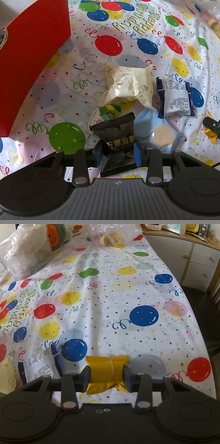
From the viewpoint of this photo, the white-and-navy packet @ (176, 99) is one hundred eighty-three millimetres away.
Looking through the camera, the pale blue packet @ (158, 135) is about one hundred sixty-seven millimetres away.
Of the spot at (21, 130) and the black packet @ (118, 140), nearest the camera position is the black packet @ (118, 140).
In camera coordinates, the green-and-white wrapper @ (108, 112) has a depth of one hundred sixty-three millimetres.
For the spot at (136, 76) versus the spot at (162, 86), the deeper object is the spot at (162, 86).
